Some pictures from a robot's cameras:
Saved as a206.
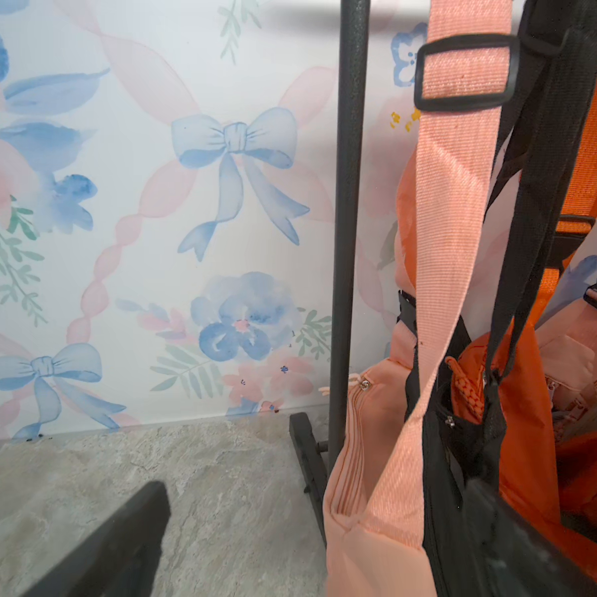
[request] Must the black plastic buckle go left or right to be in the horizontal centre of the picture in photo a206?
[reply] Left.
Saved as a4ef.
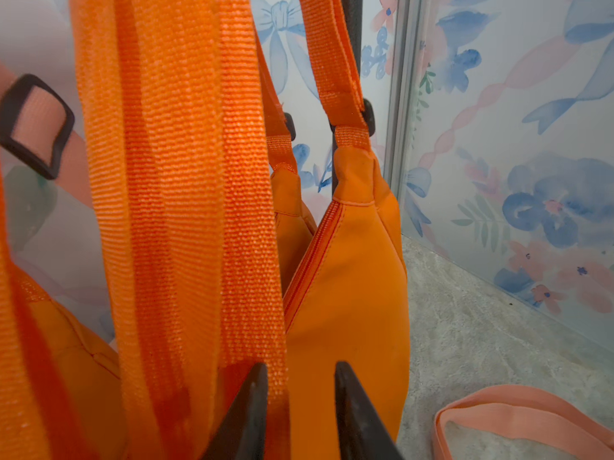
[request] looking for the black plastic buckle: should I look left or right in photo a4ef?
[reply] Left.
